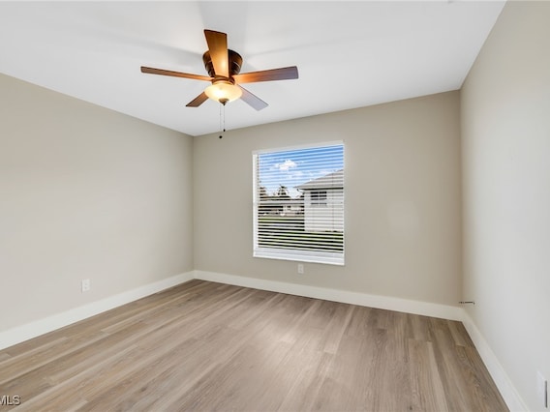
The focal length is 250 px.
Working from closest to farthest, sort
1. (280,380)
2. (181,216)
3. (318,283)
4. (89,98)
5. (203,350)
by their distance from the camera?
(280,380) < (203,350) < (89,98) < (318,283) < (181,216)

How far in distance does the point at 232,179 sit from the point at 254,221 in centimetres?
78

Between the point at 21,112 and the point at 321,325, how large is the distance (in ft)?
12.0

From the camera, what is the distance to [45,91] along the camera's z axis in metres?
2.50

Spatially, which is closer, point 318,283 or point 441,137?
point 441,137

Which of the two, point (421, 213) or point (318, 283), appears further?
point (318, 283)

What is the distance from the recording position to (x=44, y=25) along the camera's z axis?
5.45ft

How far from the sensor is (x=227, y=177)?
4.16 m

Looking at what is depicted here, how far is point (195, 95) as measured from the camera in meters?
2.75

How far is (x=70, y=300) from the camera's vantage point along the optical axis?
2693mm

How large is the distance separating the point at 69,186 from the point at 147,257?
1390 millimetres

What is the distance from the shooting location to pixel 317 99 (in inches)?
117

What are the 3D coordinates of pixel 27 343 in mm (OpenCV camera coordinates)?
(-2330, 1298, 2284)

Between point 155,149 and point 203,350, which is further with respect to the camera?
point 155,149

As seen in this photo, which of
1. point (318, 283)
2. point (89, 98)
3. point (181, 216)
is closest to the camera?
point (89, 98)

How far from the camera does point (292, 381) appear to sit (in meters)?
1.86

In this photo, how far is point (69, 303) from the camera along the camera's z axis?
106 inches

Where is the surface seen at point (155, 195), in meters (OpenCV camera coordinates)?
(-1.80, -0.15, 3.74)

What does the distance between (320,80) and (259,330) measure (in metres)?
2.59

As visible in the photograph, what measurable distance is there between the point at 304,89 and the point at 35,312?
140 inches

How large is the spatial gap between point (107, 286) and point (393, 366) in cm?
319

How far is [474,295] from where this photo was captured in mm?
2390

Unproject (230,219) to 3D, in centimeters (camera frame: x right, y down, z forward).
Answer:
(-73, 22, 414)
